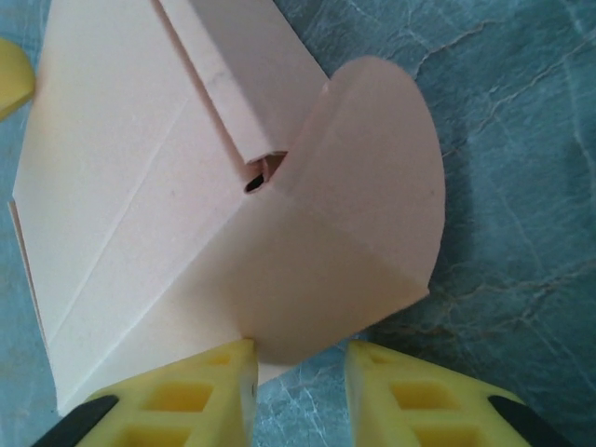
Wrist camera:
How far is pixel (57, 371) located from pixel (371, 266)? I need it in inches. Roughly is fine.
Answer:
6 inches
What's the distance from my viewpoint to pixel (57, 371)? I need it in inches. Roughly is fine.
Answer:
6 inches
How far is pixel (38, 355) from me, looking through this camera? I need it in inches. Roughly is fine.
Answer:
13 inches
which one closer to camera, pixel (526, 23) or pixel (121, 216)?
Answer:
pixel (526, 23)
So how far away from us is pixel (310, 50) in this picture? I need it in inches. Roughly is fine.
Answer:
4 inches
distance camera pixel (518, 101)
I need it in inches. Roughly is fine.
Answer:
3 inches
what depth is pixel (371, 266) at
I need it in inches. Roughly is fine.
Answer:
3 inches
